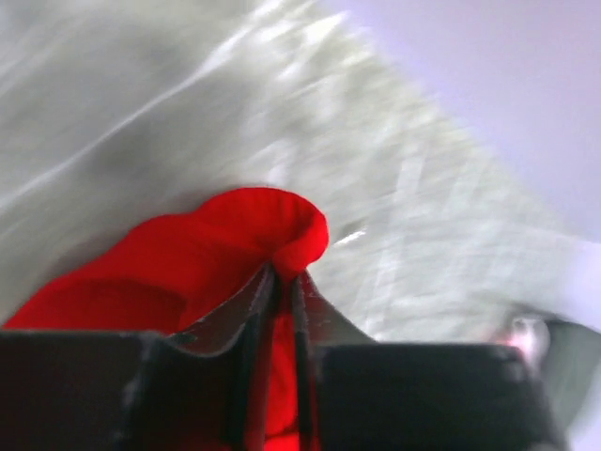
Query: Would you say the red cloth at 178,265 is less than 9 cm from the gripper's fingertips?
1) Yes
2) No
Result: 1
